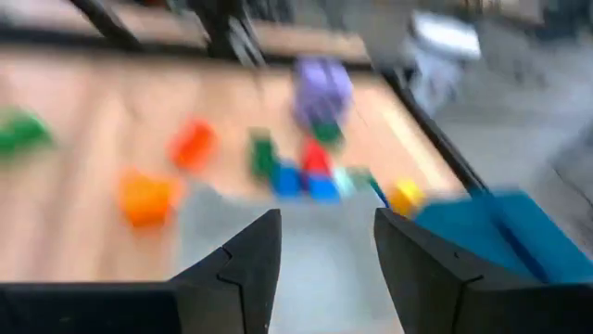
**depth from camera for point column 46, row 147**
roughly 35.2 centimeters

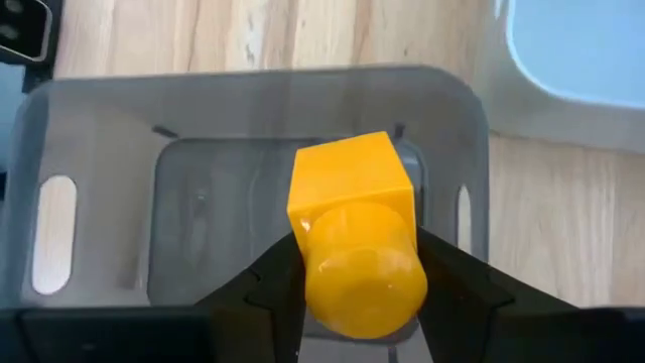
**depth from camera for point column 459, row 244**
roughly 18.5 centimeters

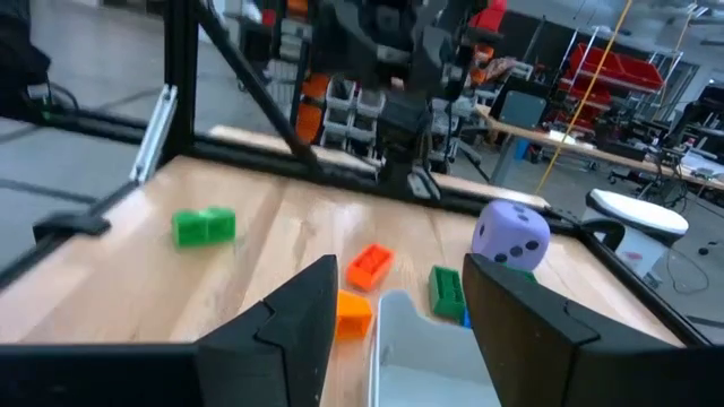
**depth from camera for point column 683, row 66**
roughly 440.5 centimeters

